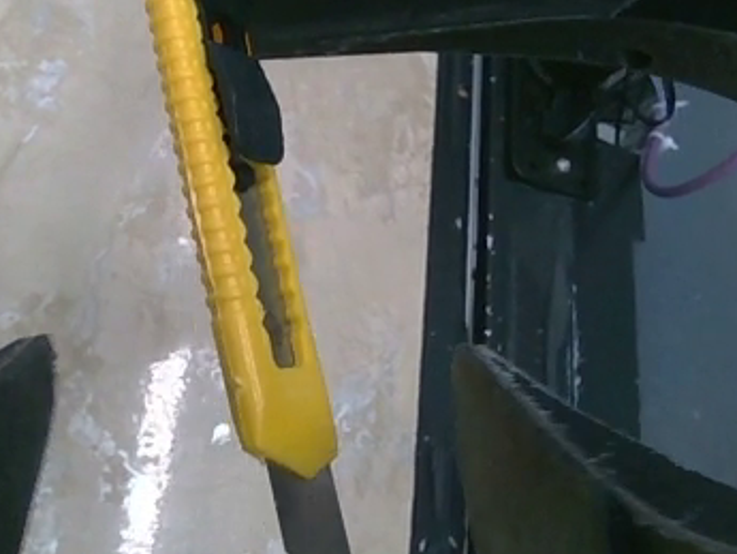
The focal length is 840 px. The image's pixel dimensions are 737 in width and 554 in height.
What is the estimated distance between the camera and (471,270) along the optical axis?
499mm

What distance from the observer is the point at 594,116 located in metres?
0.569

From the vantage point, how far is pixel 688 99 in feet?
2.114

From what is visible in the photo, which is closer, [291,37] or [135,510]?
[291,37]

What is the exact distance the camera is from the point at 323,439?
14.0cm

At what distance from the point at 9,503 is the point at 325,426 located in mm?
51

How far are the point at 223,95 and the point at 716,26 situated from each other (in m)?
0.086

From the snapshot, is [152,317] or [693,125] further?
[693,125]

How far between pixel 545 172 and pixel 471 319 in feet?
0.383

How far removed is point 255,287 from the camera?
135 millimetres

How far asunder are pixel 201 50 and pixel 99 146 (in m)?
0.280

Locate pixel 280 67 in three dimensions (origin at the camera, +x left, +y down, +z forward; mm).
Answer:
(51, -120, 470)

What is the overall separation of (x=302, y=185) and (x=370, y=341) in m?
0.092

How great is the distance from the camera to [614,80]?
1.849 ft

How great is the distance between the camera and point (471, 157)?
1.723ft

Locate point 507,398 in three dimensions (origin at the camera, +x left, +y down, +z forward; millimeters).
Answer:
(-18, 16, 115)

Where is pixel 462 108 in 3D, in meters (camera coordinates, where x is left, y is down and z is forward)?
(-0.059, -0.108, 0.533)

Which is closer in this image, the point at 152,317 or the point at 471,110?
the point at 152,317

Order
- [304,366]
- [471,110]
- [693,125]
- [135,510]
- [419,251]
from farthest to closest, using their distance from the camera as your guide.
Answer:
[693,125]
[471,110]
[419,251]
[135,510]
[304,366]

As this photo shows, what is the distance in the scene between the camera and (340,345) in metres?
0.441

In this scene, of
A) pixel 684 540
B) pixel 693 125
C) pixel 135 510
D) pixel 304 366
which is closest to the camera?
pixel 684 540

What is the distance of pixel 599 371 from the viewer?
1.706ft

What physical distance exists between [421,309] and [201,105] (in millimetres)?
344
